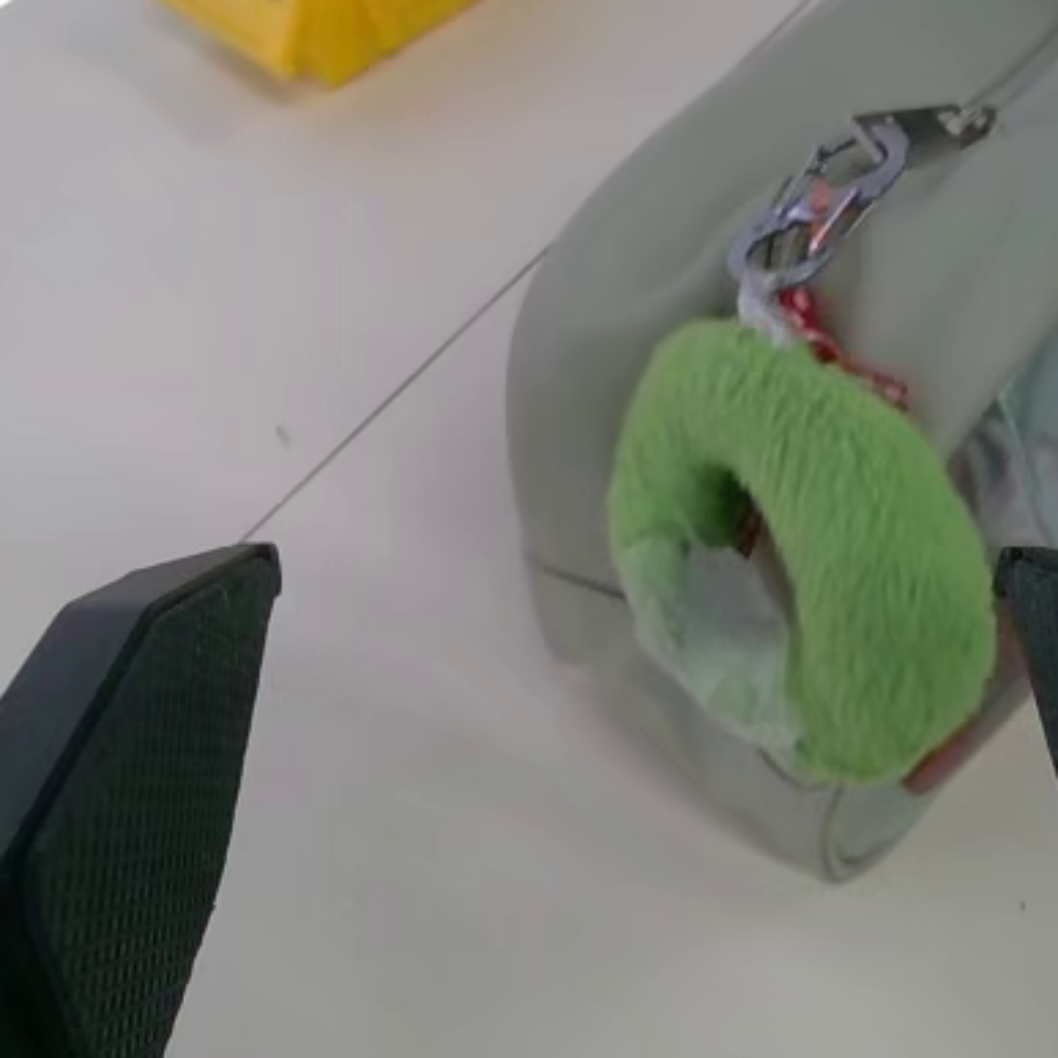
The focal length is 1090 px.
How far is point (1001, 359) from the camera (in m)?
0.151
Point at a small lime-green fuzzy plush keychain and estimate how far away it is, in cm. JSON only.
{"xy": [851, 673], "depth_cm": 13.8}
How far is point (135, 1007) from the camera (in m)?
0.070
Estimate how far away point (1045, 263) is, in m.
0.155
